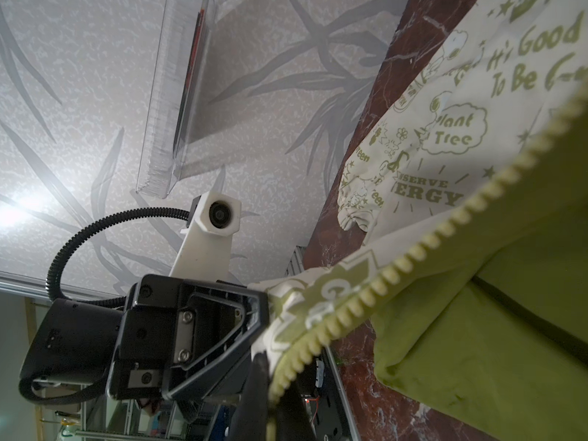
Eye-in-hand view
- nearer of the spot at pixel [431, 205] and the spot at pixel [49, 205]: spot at pixel [431, 205]
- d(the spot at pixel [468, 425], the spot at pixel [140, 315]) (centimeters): 25.5
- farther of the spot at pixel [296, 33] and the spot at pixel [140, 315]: spot at pixel [296, 33]
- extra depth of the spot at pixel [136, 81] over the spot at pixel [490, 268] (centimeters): 26.3
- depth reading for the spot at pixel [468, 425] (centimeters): 20.5
